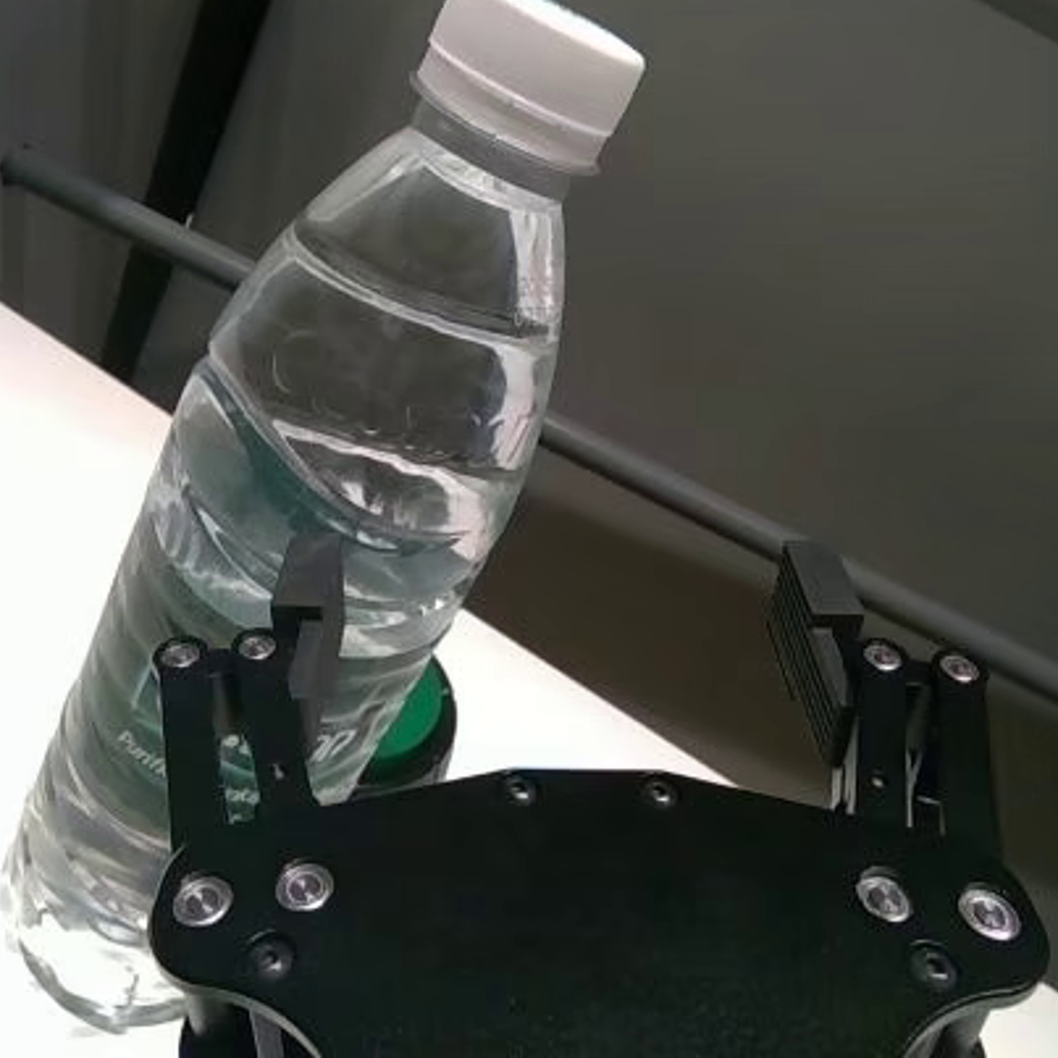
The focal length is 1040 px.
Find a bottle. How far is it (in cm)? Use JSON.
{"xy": [366, 395], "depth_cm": 15.1}
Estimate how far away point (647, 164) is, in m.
0.747
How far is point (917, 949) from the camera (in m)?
0.098
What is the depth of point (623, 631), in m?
0.914
